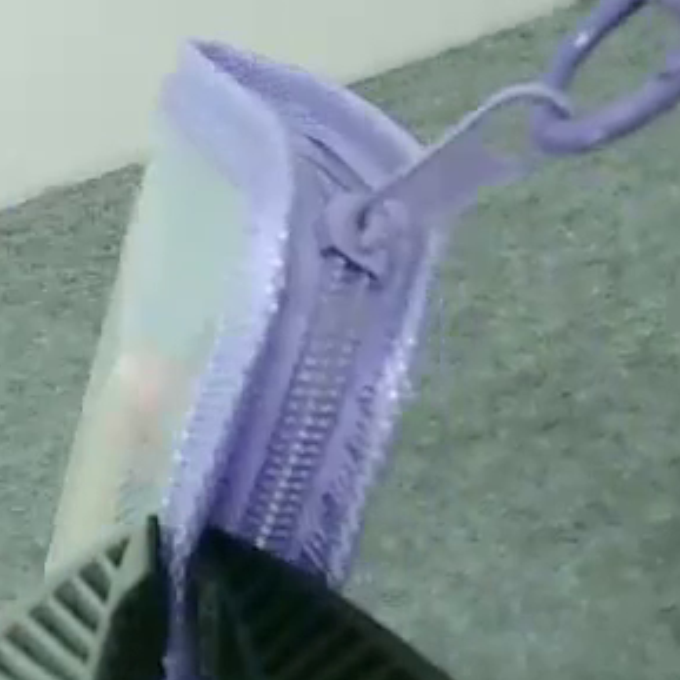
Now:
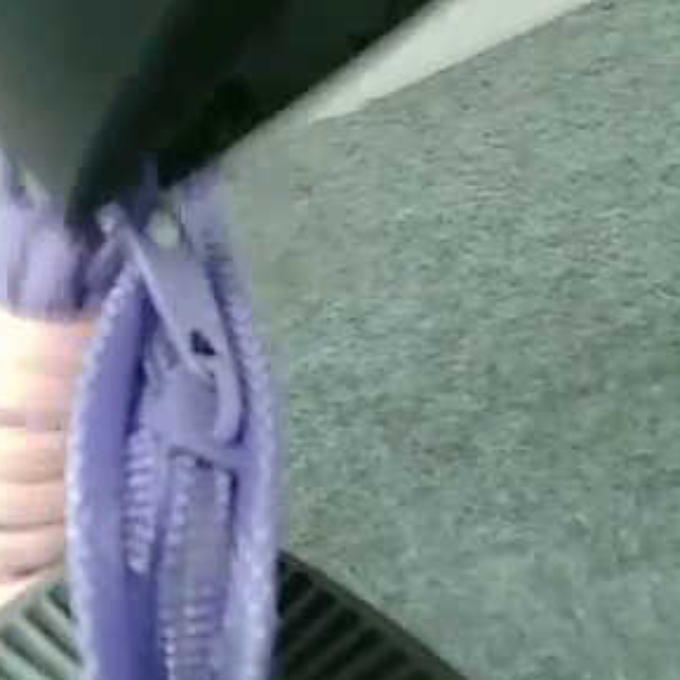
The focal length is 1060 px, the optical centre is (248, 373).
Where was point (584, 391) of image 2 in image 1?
[475, 437]
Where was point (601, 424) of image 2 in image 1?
[489, 473]
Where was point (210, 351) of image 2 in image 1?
moved
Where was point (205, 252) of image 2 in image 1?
moved
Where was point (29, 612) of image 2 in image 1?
on the gripper
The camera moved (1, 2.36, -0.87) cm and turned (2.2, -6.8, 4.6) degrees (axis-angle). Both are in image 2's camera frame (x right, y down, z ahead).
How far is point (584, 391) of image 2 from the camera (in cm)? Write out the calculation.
In image 1: (475, 437)
Lens distortion: small
Without the rotation = (475, 437) rotated by (-2.2, 6.8, -4.6) degrees = (618, 457)
Parallax in y = 457 - 391 = 66 px
Pixels from centre = 457 - 373 = 84 px
Depth = (focal length × move down - pixels from centre × move ahead) / parallax = (1060 × 2.36 - 84 × (-0.87)) / 66 = (2501.6 - (-73.08)) / 66 = 2574.68 / 66 = 39.0 cm
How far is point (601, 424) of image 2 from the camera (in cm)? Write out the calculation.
In image 1: (489, 473)
Lens distortion: small
Without the rotation = (489, 473) rotated by (-2.2, 6.8, -4.6) degrees = (636, 493)
Parallax in y = 493 - 424 = 69 px
Pixels from centre = 493 - 373 = 120 px
Depth = (focal length × move down - pixels from centre × move ahead) / parallax = (1060 × 2.36 - 120 × (-0.87)) / 69 = (2501.6 - (-104.4)) / 69 = 2606 / 69 = 37.8 cm
